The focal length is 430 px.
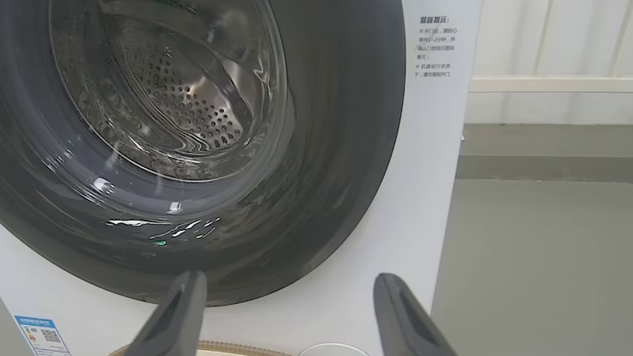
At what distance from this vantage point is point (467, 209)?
1087 mm

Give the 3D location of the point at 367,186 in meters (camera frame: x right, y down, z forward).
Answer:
(0.042, 0.008, 0.368)

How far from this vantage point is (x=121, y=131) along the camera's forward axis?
0.48m

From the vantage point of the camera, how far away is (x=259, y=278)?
42.8cm

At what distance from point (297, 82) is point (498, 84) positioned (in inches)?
41.42

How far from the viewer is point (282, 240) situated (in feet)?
1.35

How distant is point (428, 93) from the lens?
15.27 inches

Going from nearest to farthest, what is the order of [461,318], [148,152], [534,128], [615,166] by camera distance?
[148,152], [461,318], [615,166], [534,128]

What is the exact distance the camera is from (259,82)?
41.7 cm

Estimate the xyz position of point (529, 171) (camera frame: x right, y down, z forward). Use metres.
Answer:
(0.567, -0.013, 1.216)

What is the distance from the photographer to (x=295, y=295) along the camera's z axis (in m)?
0.49

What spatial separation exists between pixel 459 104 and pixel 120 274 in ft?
1.27

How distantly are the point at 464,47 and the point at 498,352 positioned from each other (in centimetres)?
51.8

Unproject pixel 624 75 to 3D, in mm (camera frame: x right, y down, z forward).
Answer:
(810, -263, 1241)

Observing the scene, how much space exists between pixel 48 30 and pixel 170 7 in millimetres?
131

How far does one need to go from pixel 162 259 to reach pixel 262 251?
116 mm

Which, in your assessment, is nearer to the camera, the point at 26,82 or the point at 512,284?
the point at 26,82

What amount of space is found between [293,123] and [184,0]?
151 millimetres

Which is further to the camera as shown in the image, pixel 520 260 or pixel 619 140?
pixel 619 140

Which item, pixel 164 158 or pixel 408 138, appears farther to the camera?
pixel 164 158

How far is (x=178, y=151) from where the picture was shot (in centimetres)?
48.4

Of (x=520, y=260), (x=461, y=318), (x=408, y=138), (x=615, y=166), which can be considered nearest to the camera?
(x=408, y=138)

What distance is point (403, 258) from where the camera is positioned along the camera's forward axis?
0.46 m
